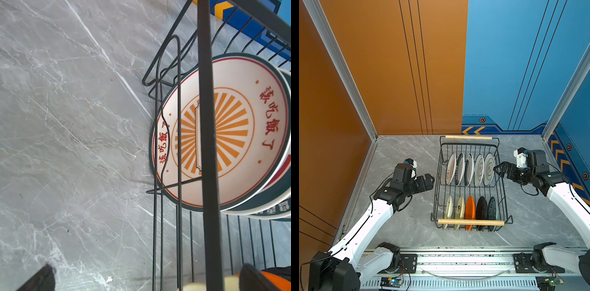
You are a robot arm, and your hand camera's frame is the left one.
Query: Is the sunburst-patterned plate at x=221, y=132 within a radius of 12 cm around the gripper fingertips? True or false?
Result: false
